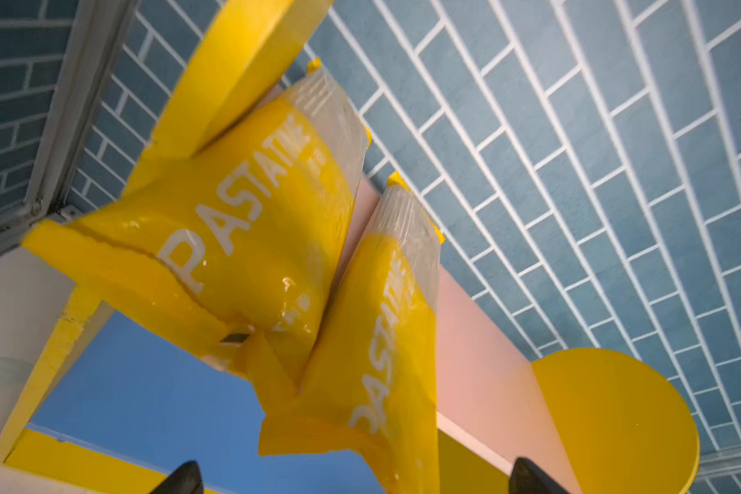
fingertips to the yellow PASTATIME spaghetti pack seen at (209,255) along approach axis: 3 centimeters
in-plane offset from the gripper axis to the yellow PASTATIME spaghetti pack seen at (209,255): 4 centimeters to the left / 6 centimeters up
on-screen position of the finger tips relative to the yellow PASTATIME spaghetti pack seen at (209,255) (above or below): below
